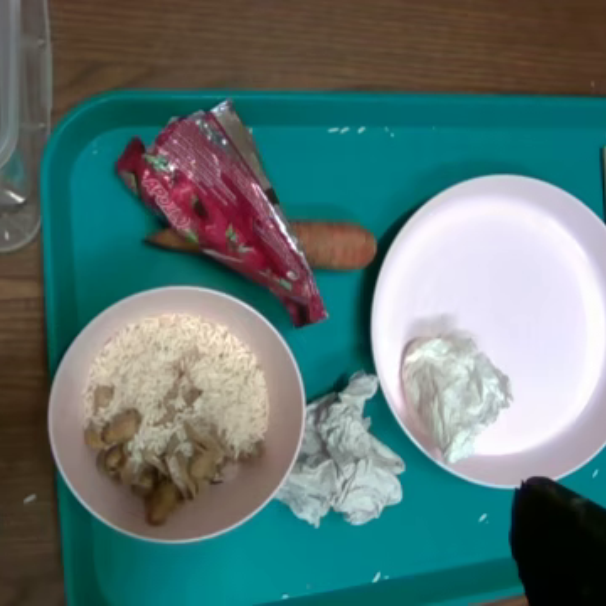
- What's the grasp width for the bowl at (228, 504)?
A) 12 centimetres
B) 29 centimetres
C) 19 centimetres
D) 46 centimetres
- A) 12 centimetres
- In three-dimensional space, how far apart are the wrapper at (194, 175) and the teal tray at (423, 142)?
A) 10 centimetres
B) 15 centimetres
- B) 15 centimetres
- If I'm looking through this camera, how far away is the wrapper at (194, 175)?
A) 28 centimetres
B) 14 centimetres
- A) 28 centimetres
